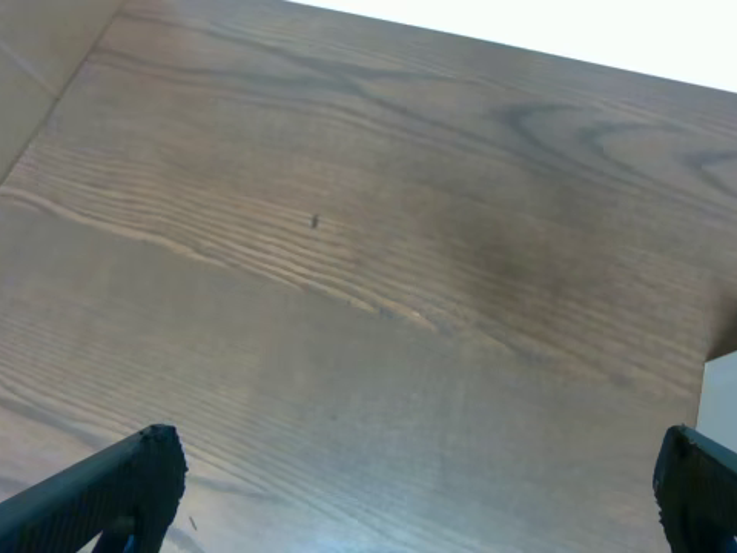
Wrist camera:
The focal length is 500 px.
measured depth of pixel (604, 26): 0.50 metres
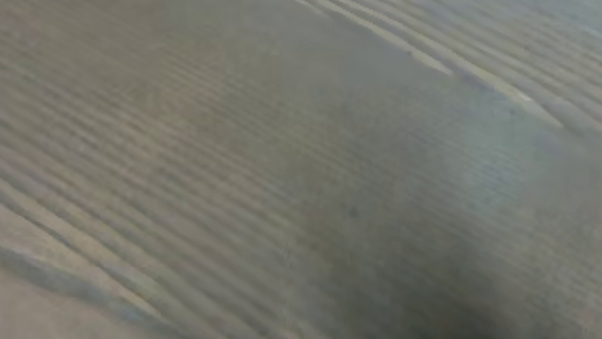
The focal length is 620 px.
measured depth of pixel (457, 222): 0.26 metres
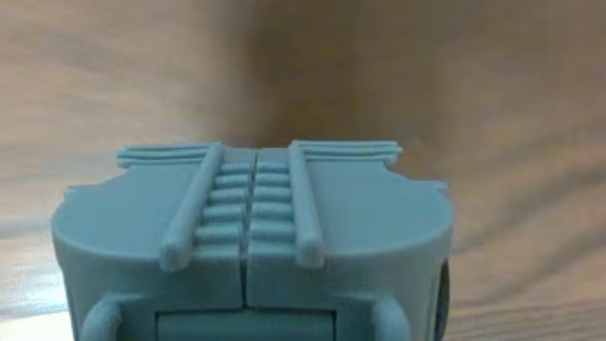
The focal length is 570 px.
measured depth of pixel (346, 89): 0.20 metres
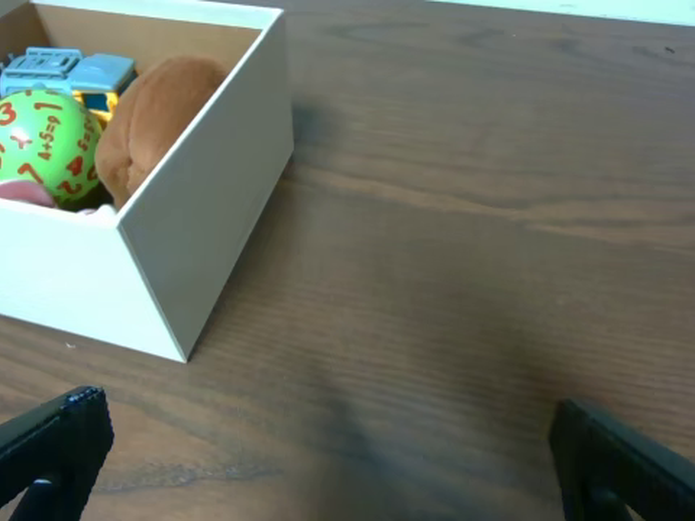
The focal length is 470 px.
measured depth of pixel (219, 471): 0.21 metres
